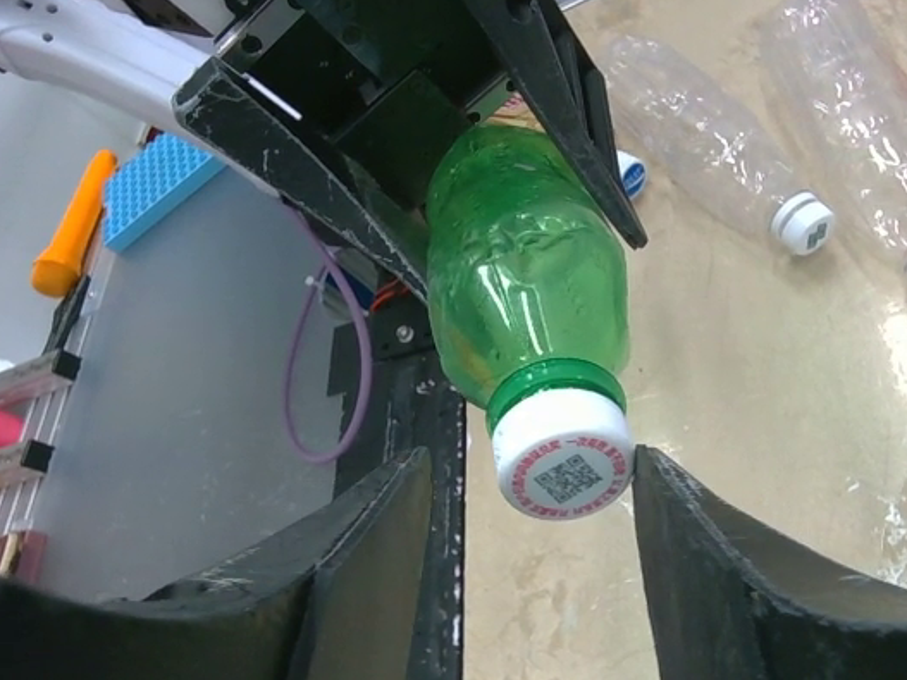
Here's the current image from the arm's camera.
Measuring distance in pixels from the image's bottom edge, which of the green bottle at pixel [527, 259] or the white cap at pixel [565, 451] is farther?
the green bottle
Which one would be too big for the other's tight-fitting case, the white cap at pixel [565, 451] or the green bottle at pixel [527, 259]?
the green bottle
At the same distance, could all of the green bottle at pixel [527, 259] be captured in a frame sized to just contain the white cap at pixel [565, 451]?
no
